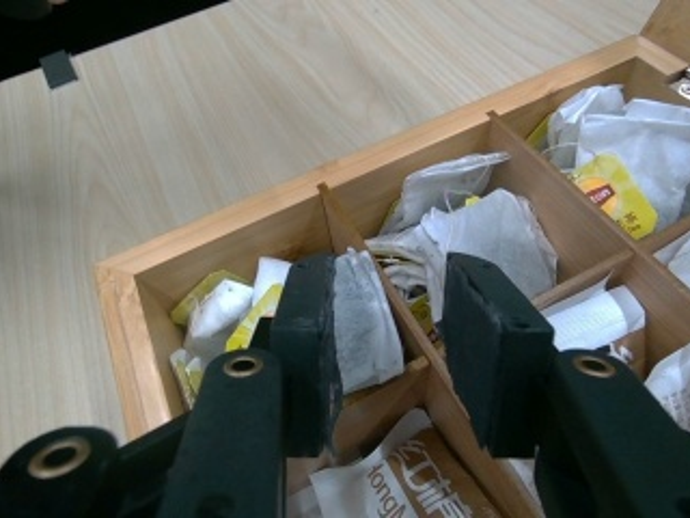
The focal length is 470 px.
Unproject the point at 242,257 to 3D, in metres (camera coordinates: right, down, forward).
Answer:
(-0.036, 0.000, 0.165)

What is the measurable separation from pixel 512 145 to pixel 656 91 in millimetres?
67

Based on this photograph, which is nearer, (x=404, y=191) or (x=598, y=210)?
(x=598, y=210)

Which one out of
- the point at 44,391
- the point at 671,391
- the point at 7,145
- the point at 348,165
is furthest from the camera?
the point at 7,145

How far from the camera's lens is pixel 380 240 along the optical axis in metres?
0.170

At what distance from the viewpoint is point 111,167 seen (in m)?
0.290

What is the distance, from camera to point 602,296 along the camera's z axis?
14.0 cm

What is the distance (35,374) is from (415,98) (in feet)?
0.840

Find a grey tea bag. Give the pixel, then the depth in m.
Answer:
(361, 318), 0.123 m

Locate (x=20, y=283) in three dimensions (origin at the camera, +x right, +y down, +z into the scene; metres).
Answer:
(-0.171, 0.013, 0.246)

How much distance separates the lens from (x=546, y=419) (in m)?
0.069

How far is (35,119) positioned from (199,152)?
0.444 feet

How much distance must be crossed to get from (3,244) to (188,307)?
16.9 cm

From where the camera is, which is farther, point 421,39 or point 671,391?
point 421,39

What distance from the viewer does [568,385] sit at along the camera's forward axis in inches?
2.47

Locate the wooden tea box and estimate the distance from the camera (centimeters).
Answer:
[123, 288], 14.7 centimeters

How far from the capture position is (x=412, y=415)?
0.492ft

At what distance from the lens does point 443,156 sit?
172 millimetres

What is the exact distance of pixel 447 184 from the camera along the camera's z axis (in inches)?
6.47
